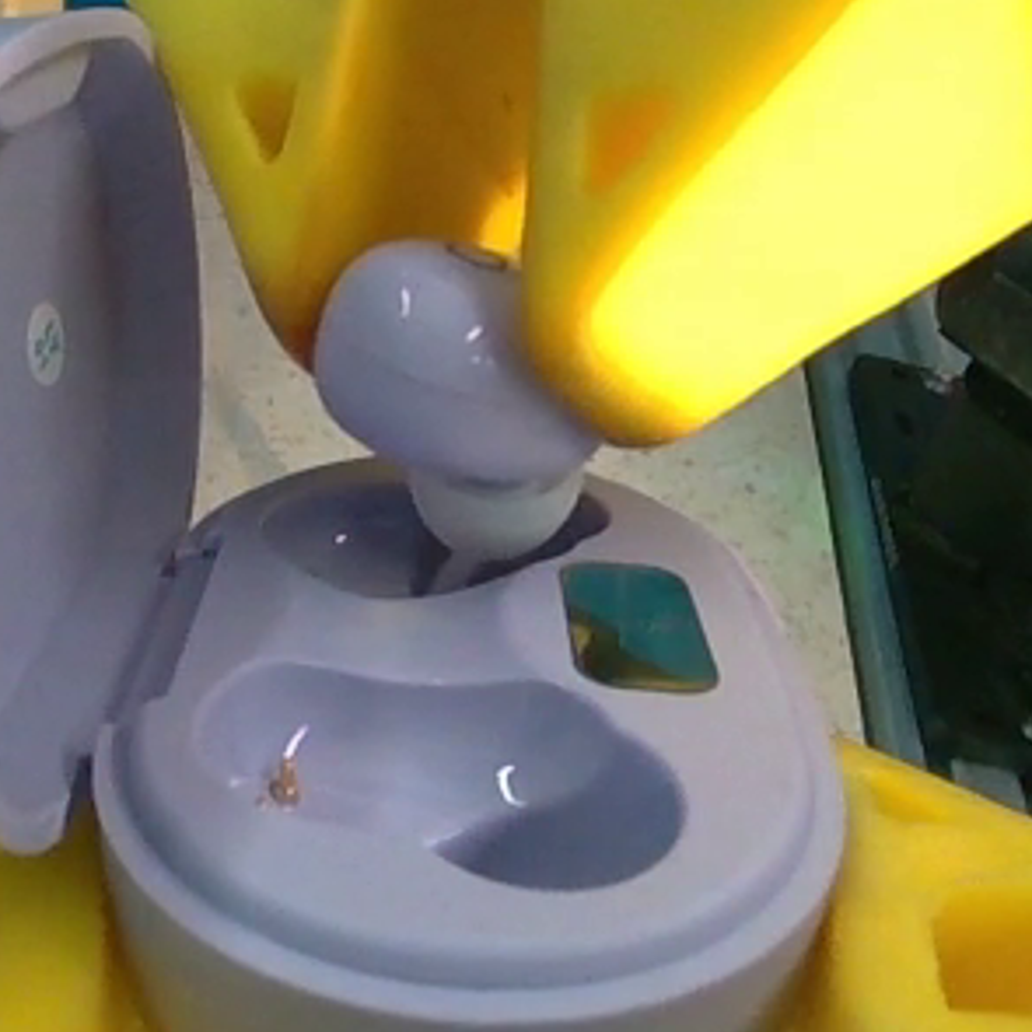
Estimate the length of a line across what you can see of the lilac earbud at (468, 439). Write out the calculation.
Actual span ≈ 2.1 cm
Edge pixels: (372, 248), (524, 551)
Span in the image = √((524 - 372)² + (551 - 248)²) = 339 px
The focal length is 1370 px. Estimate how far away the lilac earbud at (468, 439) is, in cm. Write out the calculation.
Distance = focal length × actual span / span in the image = 1370 × 2.1 / 339 = 8.5 cm
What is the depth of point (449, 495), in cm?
8.3
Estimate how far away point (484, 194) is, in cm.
10.2
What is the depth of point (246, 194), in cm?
8.7
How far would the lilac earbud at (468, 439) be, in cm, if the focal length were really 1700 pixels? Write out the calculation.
Distance = focal length × actual span / span in the image = 1700 × 2.1 / 339 = 10.5 cm
